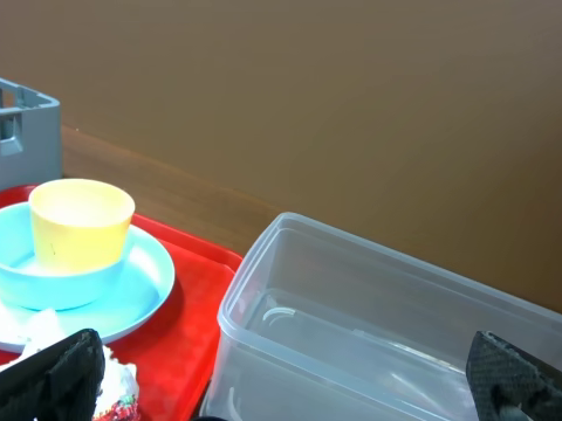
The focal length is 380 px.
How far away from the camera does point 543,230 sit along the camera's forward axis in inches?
21.87

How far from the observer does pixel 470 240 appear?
58.7cm

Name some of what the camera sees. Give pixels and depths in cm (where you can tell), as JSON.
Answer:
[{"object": "tub", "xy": [406, 305], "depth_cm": 38.0}, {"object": "wrapper", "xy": [118, 384], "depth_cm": 22.3}, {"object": "plate", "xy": [138, 287], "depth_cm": 35.8}, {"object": "cup", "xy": [82, 216]}]

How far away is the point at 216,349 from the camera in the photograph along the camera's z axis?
0.325 meters

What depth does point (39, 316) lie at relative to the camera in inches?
10.20

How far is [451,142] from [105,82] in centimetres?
55.6

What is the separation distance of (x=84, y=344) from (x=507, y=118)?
22.60 inches

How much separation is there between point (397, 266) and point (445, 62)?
0.308 m

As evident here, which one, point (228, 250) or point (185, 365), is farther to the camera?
point (228, 250)

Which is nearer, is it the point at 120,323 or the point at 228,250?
the point at 120,323

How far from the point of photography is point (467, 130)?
20.82 inches

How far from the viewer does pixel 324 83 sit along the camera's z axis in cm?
55.3

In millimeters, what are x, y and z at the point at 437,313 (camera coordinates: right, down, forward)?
(156, 103, 375)

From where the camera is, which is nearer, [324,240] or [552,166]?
[324,240]

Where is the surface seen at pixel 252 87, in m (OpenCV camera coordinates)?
(-0.044, -0.189, 0.580)

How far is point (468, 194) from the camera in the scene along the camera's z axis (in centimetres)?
56.2

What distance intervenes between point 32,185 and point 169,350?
28.6cm

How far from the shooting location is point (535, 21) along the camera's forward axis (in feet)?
1.518
